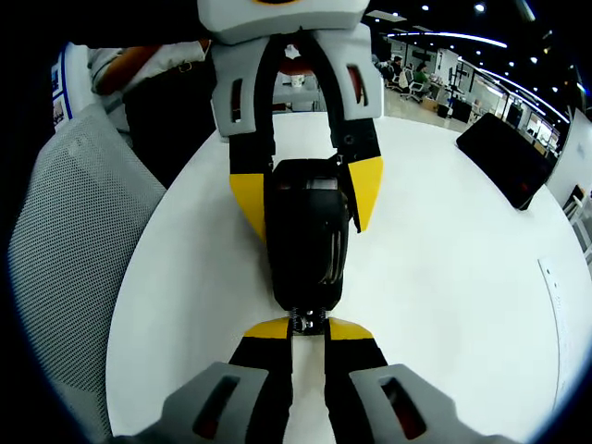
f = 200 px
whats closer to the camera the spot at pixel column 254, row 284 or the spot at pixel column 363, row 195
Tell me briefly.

the spot at pixel column 363, row 195

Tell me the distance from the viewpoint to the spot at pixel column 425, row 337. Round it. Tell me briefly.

Maybe 11 centimeters.

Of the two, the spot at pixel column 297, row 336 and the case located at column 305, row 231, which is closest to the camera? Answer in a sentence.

It's the case located at column 305, row 231.

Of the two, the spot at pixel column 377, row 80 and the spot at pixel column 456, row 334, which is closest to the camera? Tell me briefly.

The spot at pixel column 377, row 80, it seems.

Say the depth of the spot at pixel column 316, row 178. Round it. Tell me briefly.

Around 10 centimeters.

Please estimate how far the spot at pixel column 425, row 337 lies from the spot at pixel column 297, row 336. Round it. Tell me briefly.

10 centimeters

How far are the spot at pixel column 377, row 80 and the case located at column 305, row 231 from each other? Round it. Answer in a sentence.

My estimate is 9 centimeters.

